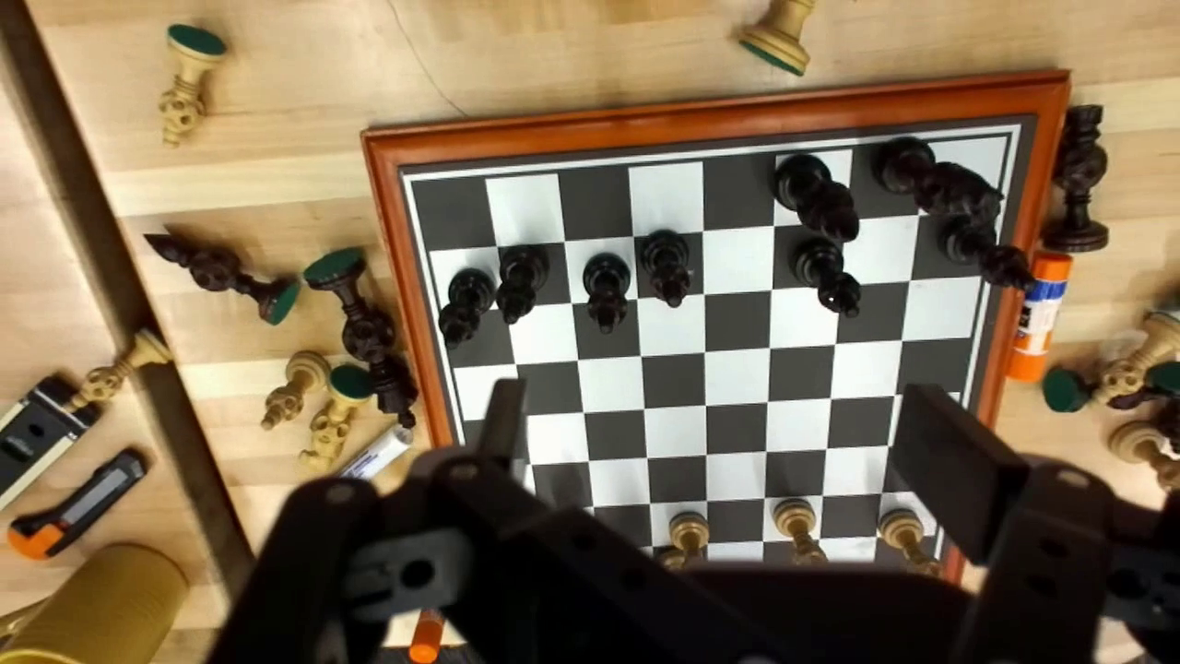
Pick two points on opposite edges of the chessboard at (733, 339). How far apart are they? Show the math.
True size ≈ 37.3 cm
Edge pixels: (417, 367), (1015, 315)
Size in pixels = sqrt((1015 - 417)^2 + (367 - 315)^2) = 600 px
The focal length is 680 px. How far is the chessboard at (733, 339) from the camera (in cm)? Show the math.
Depth = focal length * true size / size in pixels = 680 * 37.3 / 600 = 42.3 cm
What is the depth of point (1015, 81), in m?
0.357
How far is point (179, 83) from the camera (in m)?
0.360
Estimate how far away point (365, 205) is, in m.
0.404
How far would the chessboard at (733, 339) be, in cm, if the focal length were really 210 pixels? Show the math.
Depth = focal length * true size / size in pixels = 210 * 37.3 / 600 = 13.1 cm
